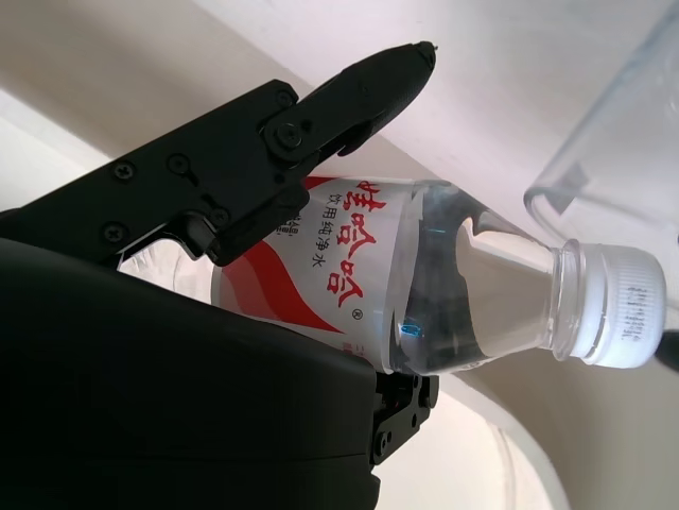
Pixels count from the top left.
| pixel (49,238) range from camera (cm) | 6.4 |
